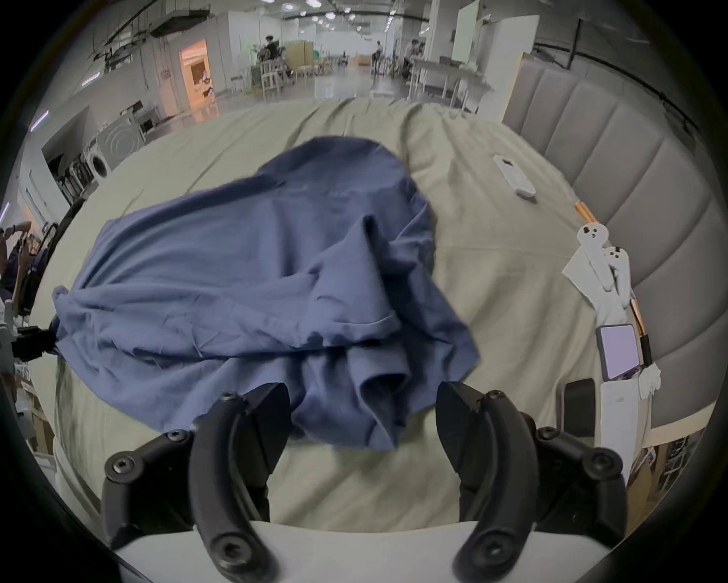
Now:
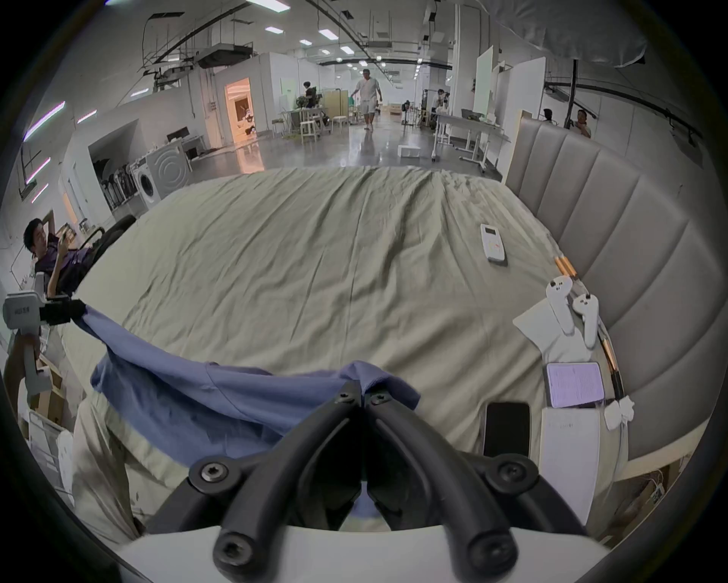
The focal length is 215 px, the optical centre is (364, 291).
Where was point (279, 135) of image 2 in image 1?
[238, 92]
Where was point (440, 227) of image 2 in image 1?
[452, 152]
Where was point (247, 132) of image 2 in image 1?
[204, 94]
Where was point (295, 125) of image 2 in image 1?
[256, 79]
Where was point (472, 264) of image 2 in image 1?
[501, 196]
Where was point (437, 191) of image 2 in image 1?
[432, 118]
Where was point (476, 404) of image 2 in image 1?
[550, 389]
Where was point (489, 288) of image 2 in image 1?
[528, 227]
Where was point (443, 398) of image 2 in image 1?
[515, 391]
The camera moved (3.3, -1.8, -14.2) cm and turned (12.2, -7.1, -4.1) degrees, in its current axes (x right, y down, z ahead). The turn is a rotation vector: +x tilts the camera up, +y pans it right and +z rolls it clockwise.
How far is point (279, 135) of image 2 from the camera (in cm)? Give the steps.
In image 1: (238, 92)
Lens distortion: too large to triangulate
Depth: about 473.8 cm
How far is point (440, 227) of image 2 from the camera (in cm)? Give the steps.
In image 1: (452, 152)
Lens distortion: too large to triangulate
Depth: about 49.0 cm
